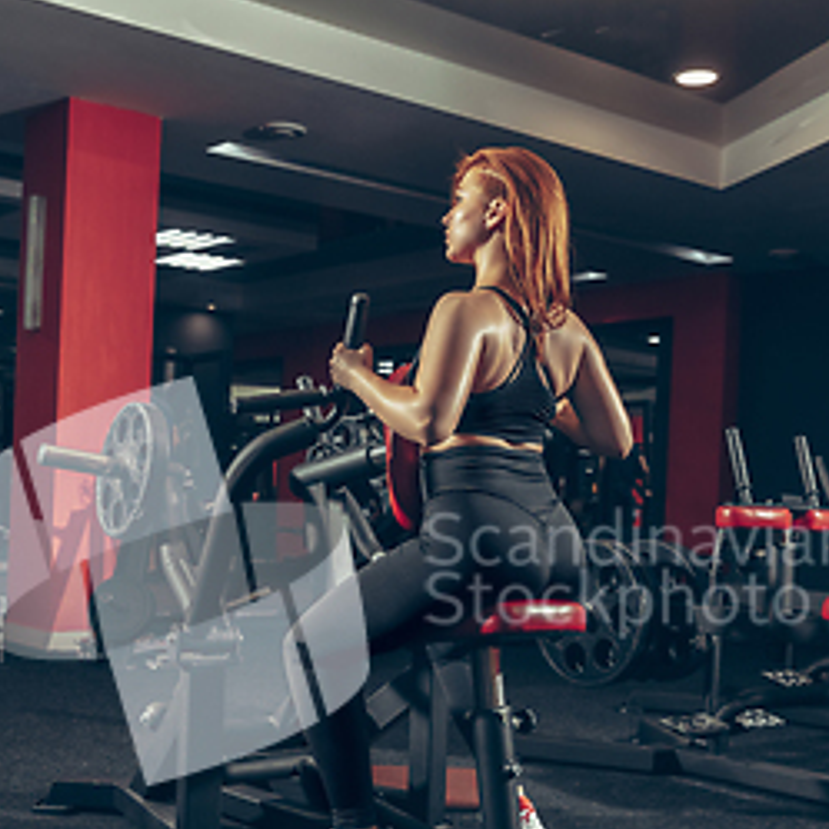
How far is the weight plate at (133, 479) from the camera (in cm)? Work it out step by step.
Endpoints: (136, 401), (126, 538)
True size: about 28.4 cm
Size in pixels = sqrt((136 - 126)^2 + (538 - 401)^2) = 137 px
Focal length: about 1150 px
Distance = focal length * true size / size in pixels = 1150 * 28.4 / 137 = 238.4 cm
